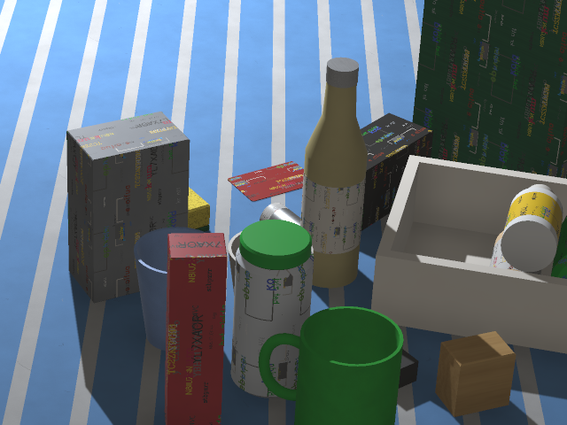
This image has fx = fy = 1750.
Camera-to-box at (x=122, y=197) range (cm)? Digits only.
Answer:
164
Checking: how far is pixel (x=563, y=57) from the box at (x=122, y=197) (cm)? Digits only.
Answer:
47
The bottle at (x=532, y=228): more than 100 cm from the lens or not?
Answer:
Yes
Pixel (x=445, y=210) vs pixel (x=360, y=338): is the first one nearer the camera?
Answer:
No
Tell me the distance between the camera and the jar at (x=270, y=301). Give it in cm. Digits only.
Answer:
151
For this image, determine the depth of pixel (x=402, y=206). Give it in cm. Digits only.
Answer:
172
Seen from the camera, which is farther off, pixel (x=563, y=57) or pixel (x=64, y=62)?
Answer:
pixel (x=64, y=62)
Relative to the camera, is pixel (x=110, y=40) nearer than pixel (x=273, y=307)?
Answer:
No
